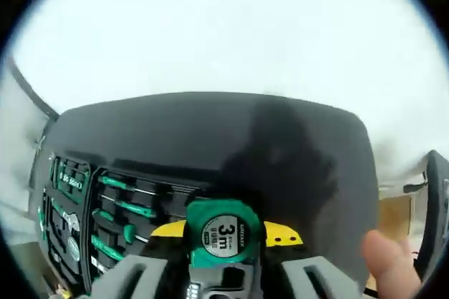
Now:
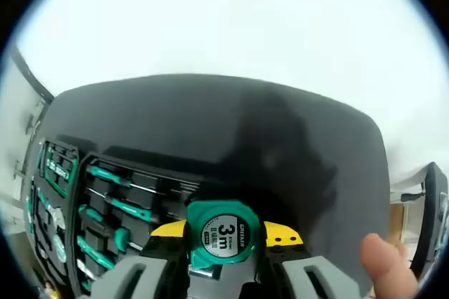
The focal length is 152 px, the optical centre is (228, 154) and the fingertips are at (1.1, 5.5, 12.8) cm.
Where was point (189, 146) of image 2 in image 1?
[194, 156]
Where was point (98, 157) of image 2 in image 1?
[107, 169]
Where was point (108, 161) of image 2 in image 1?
[116, 172]
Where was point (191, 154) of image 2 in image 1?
[196, 164]
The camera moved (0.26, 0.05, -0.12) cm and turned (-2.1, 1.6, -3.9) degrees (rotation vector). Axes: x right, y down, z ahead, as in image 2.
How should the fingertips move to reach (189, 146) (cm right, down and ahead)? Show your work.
Match in image 1: (194, 156)
Lens distortion: small
Corrected for the turn = (194, 156) rotated by (2.1, -1.6, 3.9) degrees = (190, 148)
Disparity in y = 148 − 146 = 2 px, too small to triangulate
Estimated depth ≈ 21.1 cm
Right of the camera ≈ -5.6 cm
Down from the camera ≈ -1.1 cm
From the fingertips = (right, down, depth) − fingertips = (-5.6, -1.1, 21.1) − (1.1, 5.5, 12.8) = (-6.7, -6.6, 8.3) cm
Between the fingers? no
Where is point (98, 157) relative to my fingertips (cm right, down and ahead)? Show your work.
Match in image 1: (107, 169)
Lens distortion: too large to triangulate
Estimated depth ≈ 19.7 cm
Right of the camera ≈ -23.1 cm
Down from the camera ≈ 0.6 cm
From the fingertips = (right, down, depth) − fingertips = (-23.1, 0.6, 19.7) − (1.1, 5.5, 12.8) = (-24.2, -4.9, 6.9) cm
Between the fingers? no
